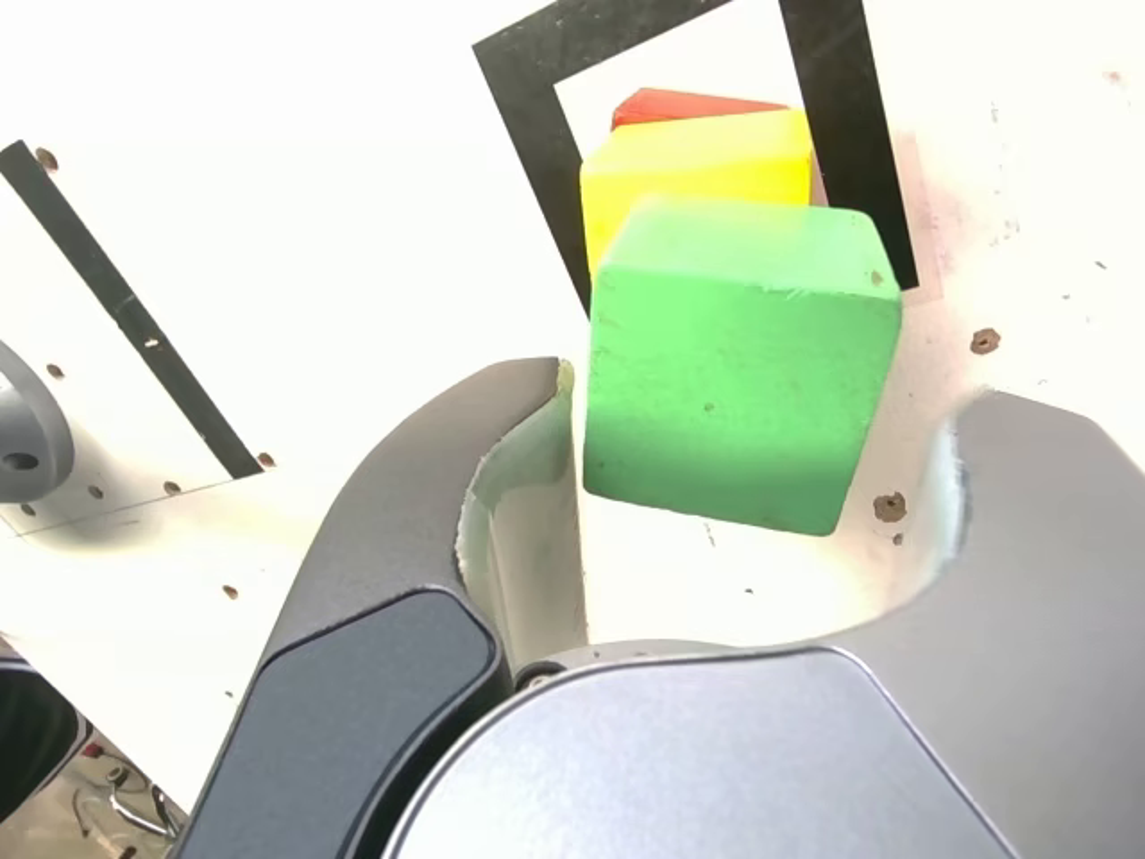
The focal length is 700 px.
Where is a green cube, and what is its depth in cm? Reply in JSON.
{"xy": [745, 317], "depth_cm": 8.9}
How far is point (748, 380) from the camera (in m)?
0.09
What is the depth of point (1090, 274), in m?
0.19
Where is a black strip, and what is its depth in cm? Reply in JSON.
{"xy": [217, 425], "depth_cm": 30.1}
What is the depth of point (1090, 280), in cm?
18.7
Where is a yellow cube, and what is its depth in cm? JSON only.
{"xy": [745, 156], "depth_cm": 12.0}
